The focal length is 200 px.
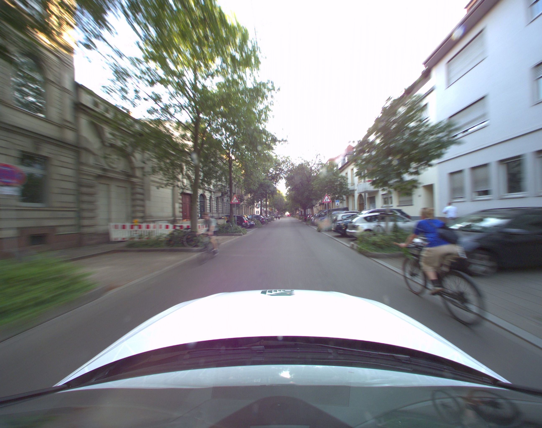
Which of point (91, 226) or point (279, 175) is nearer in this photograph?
point (91, 226)

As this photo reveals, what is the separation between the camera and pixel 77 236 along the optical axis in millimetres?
9771

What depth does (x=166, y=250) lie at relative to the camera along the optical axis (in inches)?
355

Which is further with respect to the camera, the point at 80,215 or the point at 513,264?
the point at 80,215

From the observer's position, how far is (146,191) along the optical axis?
14439 millimetres

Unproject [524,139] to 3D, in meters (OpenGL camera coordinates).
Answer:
(10.05, 2.91, -8.15)

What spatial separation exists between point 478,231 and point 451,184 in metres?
9.16

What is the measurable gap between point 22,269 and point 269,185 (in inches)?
908

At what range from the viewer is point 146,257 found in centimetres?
801

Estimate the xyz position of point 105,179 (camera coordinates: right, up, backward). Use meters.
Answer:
(-9.82, 1.90, -11.75)

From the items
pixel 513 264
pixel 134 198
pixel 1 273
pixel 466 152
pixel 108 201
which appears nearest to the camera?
pixel 1 273

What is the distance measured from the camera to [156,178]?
52.1 ft

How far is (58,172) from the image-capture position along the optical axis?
9.10m

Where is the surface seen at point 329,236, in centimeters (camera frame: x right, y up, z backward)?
(375, -164, -1397)

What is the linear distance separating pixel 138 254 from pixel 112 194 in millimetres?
6176

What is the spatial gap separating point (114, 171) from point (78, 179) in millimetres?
2218

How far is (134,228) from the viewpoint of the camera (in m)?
11.4

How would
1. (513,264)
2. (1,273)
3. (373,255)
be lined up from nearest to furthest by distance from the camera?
(1,273) < (513,264) < (373,255)

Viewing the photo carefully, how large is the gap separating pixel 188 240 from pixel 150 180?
8.23 metres

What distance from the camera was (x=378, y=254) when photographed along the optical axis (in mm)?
6847

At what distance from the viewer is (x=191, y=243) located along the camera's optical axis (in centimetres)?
958

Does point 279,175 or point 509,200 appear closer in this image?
point 509,200

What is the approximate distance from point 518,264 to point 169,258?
400 inches
